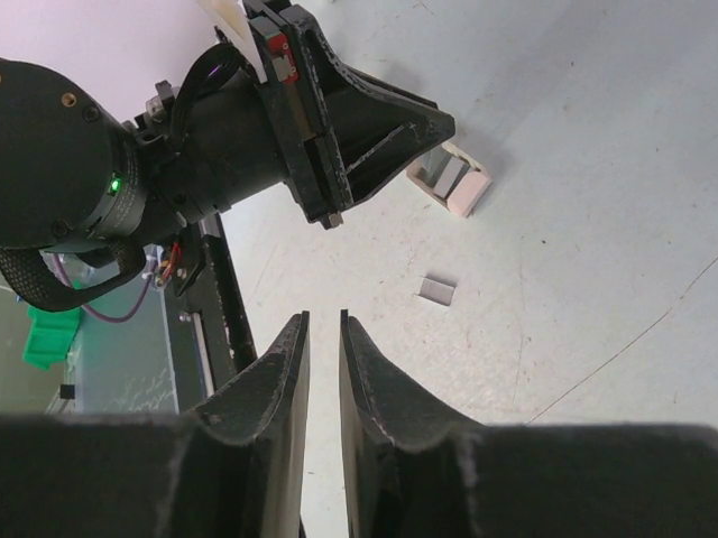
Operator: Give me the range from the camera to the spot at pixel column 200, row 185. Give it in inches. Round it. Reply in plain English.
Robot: The distance from the camera to the spot at pixel column 200, row 185 is 9 inches.
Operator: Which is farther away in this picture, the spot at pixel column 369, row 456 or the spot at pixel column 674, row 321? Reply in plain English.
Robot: Checking the spot at pixel column 369, row 456 against the spot at pixel column 674, row 321, the farther from the camera turns out to be the spot at pixel column 674, row 321.
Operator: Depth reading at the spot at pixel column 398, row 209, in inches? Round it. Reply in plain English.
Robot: The spot at pixel column 398, row 209 appears at a camera distance of 14 inches.
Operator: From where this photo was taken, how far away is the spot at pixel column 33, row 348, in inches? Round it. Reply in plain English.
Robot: The camera depth at the spot at pixel column 33, row 348 is 36 inches.
